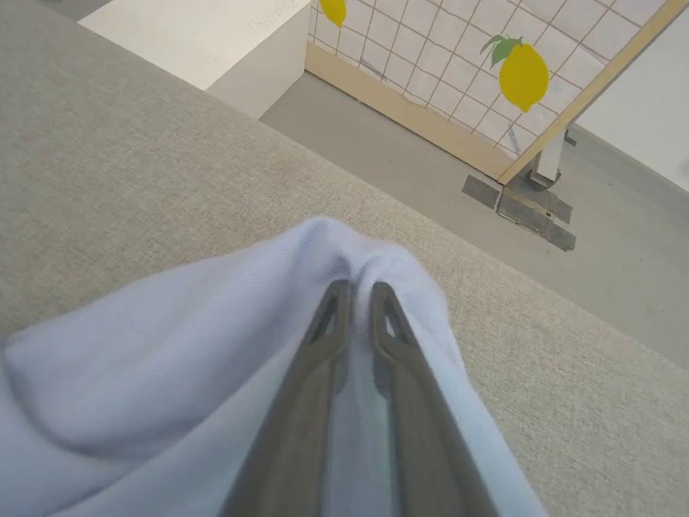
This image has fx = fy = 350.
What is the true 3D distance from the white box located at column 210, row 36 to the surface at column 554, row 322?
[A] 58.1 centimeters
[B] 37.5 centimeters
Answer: [A] 58.1 centimeters
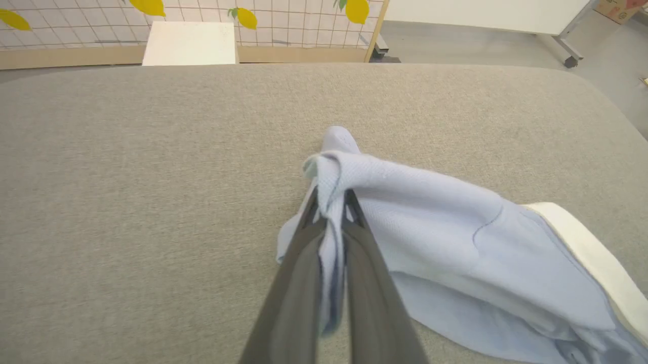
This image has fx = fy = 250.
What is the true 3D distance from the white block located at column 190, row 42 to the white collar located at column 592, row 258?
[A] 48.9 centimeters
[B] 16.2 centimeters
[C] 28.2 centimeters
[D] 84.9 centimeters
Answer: [D] 84.9 centimeters
